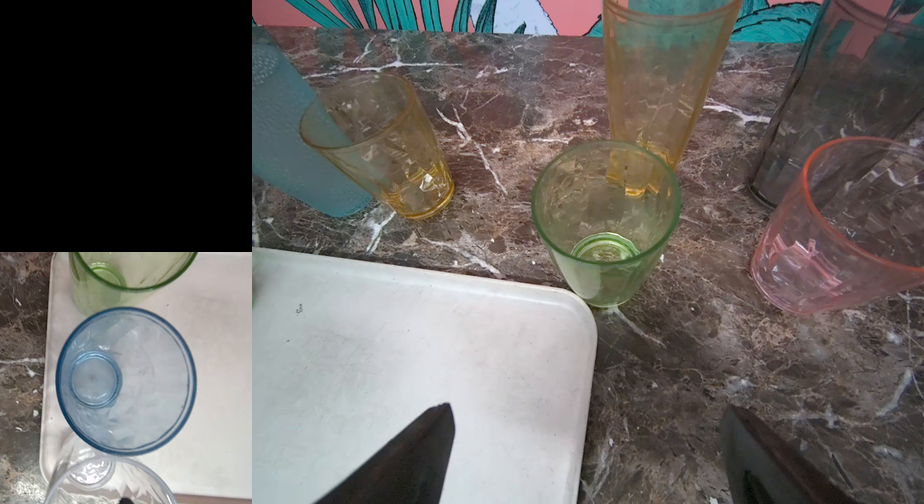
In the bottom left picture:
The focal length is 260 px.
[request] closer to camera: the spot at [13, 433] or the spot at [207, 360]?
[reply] The spot at [13, 433].
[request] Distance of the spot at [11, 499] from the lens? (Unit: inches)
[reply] Approximately 10.8 inches.
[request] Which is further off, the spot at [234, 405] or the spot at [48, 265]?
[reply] The spot at [234, 405].
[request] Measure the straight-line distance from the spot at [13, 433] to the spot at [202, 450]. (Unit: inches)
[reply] Approximately 8.3 inches.
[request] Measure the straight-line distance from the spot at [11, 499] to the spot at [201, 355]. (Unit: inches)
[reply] Approximately 10.3 inches.
